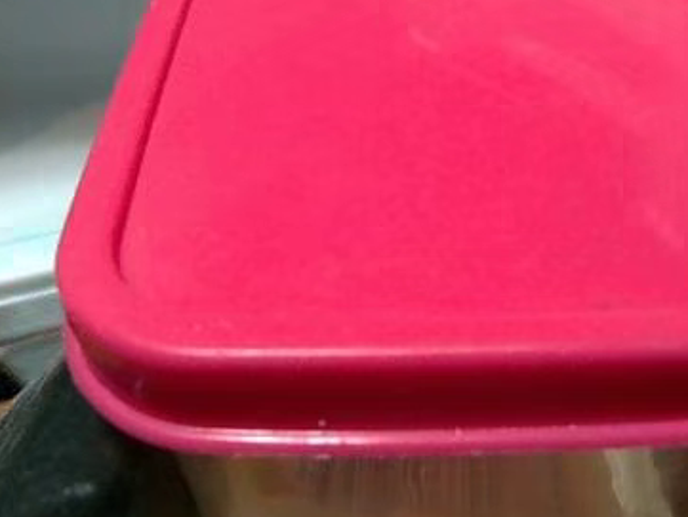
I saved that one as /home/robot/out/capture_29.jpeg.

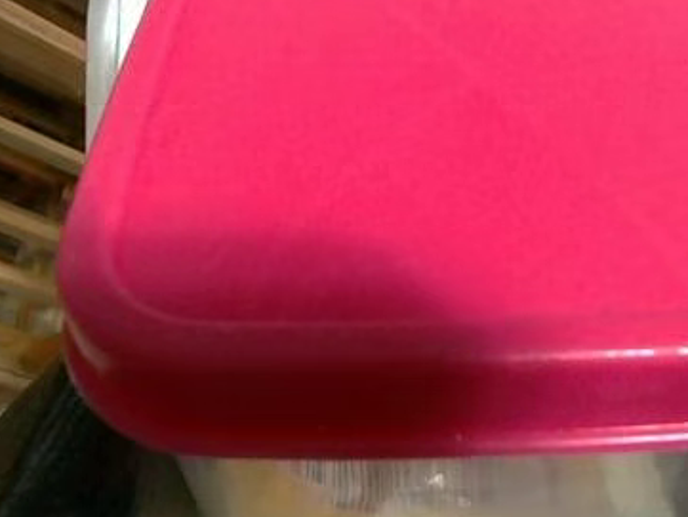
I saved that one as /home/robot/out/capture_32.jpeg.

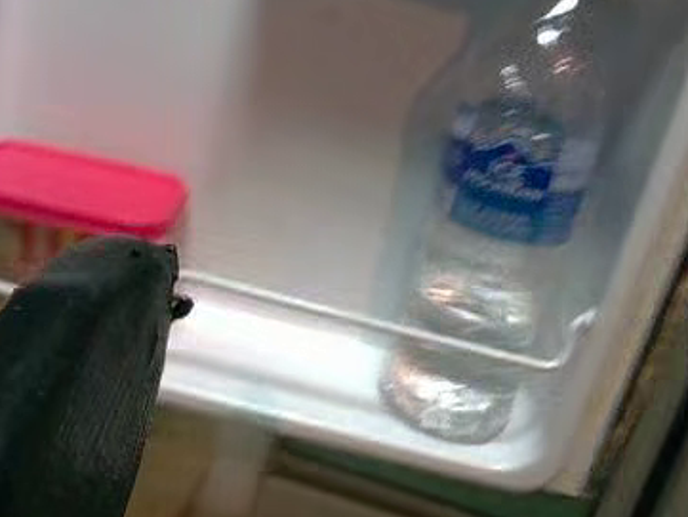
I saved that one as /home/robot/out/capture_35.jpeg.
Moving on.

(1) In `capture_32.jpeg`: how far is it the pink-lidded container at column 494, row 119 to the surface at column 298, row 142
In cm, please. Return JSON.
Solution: {"value_cm": 1.7}
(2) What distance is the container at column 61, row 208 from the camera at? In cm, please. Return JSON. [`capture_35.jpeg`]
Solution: {"value_cm": 29.6}
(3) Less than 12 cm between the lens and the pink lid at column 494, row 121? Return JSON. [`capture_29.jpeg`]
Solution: {"value": true}
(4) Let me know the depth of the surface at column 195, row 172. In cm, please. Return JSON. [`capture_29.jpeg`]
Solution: {"value_cm": 6.3}
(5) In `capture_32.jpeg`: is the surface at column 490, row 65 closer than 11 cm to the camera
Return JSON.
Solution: {"value": true}
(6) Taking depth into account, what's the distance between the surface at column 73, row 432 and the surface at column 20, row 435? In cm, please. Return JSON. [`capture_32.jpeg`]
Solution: {"value_cm": 0.5}
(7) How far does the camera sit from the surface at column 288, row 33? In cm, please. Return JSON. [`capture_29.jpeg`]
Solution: {"value_cm": 7.4}
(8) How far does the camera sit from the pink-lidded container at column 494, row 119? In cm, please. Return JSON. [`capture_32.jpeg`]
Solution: {"value_cm": 6.3}
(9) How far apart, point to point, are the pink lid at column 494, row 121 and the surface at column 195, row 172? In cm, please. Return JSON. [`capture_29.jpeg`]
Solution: {"value_cm": 2.6}
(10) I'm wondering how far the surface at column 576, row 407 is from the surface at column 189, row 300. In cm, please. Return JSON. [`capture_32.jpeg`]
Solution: {"value_cm": 2.8}
